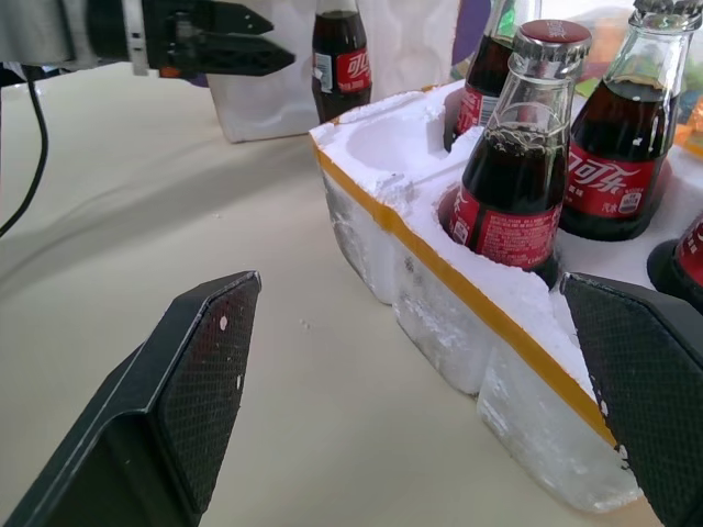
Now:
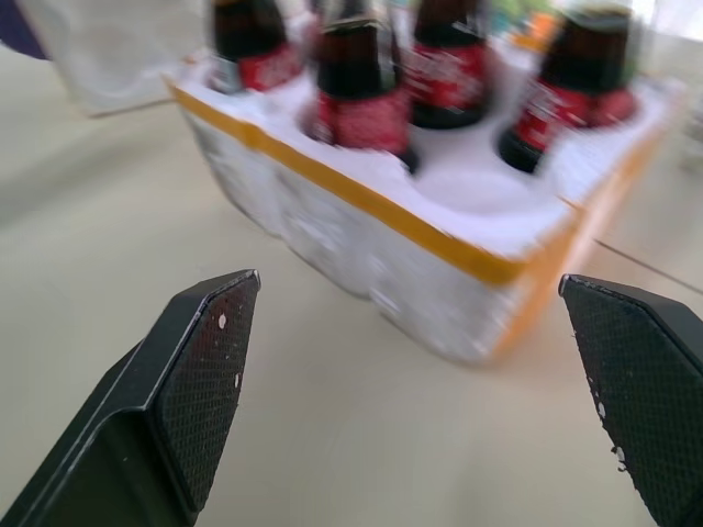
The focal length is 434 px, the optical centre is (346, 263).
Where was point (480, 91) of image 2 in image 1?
[644, 206]
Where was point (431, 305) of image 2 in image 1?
[549, 445]
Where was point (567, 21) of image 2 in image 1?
out of view
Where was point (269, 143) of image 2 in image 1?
[406, 233]
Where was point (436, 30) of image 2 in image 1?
[607, 141]
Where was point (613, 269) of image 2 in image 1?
out of view
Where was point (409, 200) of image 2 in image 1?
[553, 343]
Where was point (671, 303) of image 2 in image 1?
on the gripper
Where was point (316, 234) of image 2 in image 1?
[433, 325]
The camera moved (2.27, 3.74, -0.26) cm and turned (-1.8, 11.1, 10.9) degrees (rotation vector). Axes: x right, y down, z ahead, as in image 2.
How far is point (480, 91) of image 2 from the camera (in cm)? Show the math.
Same point in image 1: (644, 206)
Lens distortion: small
Without the rotation = (644, 206) rotated by (1.8, -11.1, -10.9) degrees = (520, 156)
Shift in y = 156 - 91 = 65 px
Pixels from centre = 156 - 263 = -107 px
Depth = (focal length * move down - pixels from centre * move ahead) / shift = (434 * 3.74 - (-107) * (-0.26)) / 65 = (1623.16 - 27.82) / 65 = 1595.34 / 65 = 24.5 cm
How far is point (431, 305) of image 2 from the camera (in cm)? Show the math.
Same point in image 1: (549, 445)
Lens distortion: small
Without the rotation = (549, 445) rotated by (1.8, -11.1, -10.9) degrees = (479, 386)
Shift in y = 386 - 305 = 81 px
Pixels from centre = 386 - 263 = 123 px
Depth = (focal length * move down - pixels from centre * move ahead) / shift = (434 * 3.74 - 123 * (-0.26)) / 81 = (1623.16 - (-31.98)) / 81 = 1655.14 / 81 = 20.4 cm
